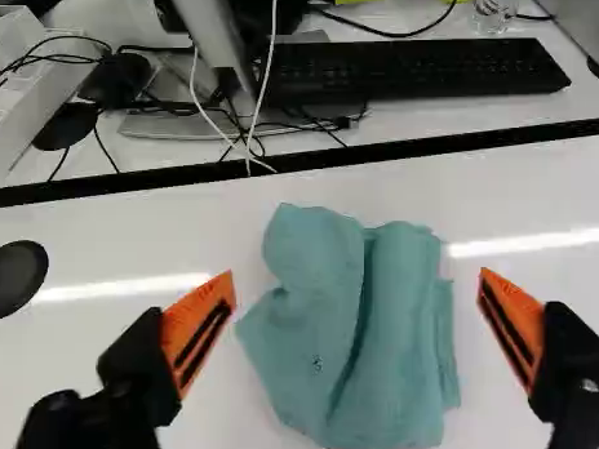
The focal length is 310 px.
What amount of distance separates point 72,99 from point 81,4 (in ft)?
0.811

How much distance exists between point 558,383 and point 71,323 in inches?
16.01

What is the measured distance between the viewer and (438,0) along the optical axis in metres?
0.514

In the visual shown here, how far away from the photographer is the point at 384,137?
399 mm

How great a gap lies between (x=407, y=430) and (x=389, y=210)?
0.698 ft

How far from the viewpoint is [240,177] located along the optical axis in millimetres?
416

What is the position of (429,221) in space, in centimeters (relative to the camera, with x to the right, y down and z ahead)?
(14.9, -0.3, 33.8)

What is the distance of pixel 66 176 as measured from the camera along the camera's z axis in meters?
0.442

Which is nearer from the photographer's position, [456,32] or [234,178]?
[234,178]

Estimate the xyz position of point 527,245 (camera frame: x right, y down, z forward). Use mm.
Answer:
(251, 25, 306)

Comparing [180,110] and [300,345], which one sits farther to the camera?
[180,110]

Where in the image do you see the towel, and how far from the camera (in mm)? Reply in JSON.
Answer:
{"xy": [375, 373], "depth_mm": 259}

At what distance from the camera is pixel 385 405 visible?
9.80 inches

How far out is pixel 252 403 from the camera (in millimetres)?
288

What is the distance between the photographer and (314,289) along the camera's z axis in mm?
284

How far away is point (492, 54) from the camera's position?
41.0 cm

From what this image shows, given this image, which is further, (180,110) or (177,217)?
(180,110)

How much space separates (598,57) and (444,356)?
1.686ft
